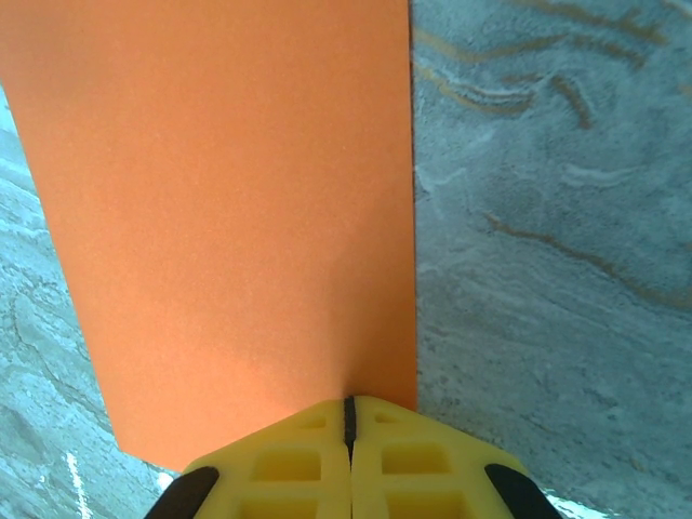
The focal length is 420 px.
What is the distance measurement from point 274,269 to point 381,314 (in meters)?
0.024

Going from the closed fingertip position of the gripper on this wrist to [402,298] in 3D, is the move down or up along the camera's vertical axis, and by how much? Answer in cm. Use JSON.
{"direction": "up", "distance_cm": 2.8}

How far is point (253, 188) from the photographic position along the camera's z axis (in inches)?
3.19

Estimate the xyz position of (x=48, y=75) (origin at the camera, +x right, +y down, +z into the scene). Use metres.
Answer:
(-0.065, -0.040, 0.091)

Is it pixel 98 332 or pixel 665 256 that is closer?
pixel 665 256

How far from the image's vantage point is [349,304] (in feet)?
0.272

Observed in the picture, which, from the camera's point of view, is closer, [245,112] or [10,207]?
[245,112]

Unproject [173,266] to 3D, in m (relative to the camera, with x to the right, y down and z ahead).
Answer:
(-0.040, 0.001, 0.097)

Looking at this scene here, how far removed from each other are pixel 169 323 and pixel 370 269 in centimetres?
5.7

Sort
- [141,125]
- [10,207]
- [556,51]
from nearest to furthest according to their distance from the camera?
[556,51], [141,125], [10,207]

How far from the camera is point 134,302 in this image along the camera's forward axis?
0.351 feet

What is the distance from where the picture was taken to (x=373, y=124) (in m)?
0.069

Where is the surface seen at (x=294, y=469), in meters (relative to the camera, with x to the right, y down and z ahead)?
(-0.009, 0.036, 0.073)

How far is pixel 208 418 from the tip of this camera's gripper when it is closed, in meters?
0.045

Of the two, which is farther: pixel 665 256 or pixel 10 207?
pixel 10 207

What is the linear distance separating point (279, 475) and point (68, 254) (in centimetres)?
8.3

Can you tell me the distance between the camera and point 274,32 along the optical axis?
69mm

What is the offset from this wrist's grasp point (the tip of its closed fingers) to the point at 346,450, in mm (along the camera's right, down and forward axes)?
(-1, -5, -25)

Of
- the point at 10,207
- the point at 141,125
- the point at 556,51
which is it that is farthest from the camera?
the point at 10,207

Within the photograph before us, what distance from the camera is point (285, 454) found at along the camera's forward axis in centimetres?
7.1

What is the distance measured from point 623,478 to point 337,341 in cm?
5.8

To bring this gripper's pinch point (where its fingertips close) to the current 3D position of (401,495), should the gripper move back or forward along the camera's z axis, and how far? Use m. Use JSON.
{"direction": "back", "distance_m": 0.035}

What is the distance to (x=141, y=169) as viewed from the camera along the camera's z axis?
3.55 inches

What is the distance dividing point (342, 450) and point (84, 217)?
0.084 meters

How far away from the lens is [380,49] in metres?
0.064

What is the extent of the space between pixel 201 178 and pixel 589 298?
0.242ft

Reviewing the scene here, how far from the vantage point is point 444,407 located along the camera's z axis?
0.277 ft
